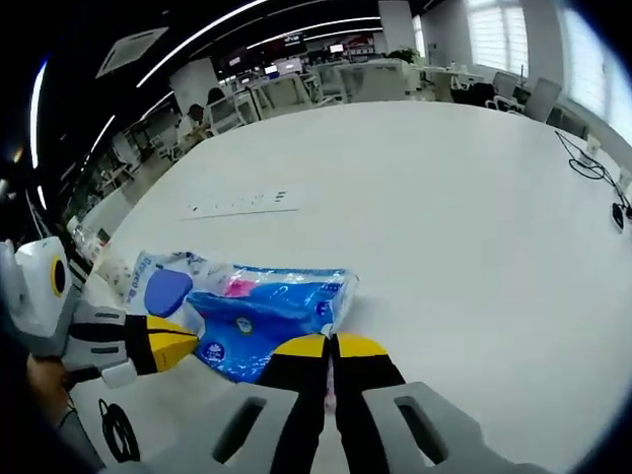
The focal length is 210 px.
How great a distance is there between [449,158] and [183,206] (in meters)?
0.553

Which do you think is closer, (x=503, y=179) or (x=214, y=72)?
(x=503, y=179)

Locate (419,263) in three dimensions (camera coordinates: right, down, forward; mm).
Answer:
(102, 26, 193)

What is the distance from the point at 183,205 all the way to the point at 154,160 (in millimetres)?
5200

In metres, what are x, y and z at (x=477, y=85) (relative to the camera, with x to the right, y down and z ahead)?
(1.496, -1.455, 1.194)

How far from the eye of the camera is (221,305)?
0.531 feet

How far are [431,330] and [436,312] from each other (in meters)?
0.018

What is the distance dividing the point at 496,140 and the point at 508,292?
1.335 feet

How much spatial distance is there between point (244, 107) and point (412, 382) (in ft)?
11.848

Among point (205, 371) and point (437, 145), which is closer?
point (205, 371)

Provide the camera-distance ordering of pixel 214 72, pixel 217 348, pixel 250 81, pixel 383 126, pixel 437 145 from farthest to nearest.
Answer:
pixel 214 72
pixel 250 81
pixel 383 126
pixel 437 145
pixel 217 348

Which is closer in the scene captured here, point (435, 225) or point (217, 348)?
point (217, 348)

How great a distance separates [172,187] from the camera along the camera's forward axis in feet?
1.798

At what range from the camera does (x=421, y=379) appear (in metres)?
0.122

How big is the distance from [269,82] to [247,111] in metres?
1.751

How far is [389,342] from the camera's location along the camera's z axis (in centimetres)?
15.1

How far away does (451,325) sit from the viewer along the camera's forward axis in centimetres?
14.2

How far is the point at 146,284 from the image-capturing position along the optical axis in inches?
10.31

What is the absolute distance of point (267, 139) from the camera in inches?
22.19

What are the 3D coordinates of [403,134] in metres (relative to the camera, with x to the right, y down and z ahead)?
(0.185, -0.223, 0.397)

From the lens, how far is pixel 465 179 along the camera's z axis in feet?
0.849

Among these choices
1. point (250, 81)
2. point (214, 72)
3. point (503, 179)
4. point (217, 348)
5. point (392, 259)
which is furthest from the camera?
point (214, 72)

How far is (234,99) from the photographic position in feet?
7.476
